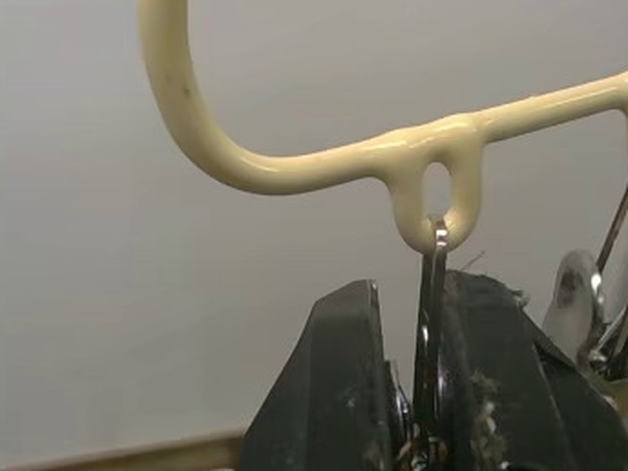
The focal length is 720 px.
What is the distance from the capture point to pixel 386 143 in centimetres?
9.8

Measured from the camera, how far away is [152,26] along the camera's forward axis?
8.0 centimetres

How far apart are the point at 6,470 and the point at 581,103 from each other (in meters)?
1.04

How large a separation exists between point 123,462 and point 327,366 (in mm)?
1022

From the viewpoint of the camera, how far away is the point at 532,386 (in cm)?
7.2

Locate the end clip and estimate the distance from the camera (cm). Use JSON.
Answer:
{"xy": [429, 356], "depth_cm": 8.9}

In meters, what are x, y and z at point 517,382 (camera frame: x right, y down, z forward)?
(0.021, 0.015, 0.072)

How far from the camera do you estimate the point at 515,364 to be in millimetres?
75

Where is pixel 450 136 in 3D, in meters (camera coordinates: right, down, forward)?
(0.019, -0.014, 0.101)

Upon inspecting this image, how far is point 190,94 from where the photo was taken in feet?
0.28

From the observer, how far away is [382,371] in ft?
0.25

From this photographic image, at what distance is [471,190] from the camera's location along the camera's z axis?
0.10 meters

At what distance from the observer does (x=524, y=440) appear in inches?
2.59
